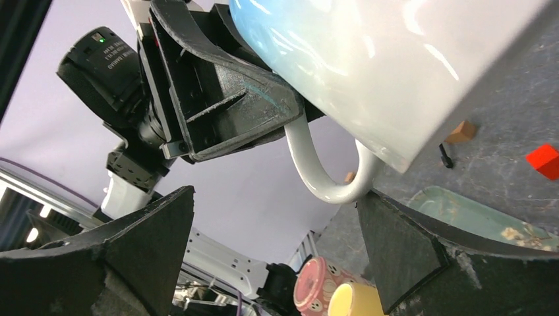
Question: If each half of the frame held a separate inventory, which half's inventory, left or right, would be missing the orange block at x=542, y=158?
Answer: Left

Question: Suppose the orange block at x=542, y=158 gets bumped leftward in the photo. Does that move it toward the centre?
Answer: Yes

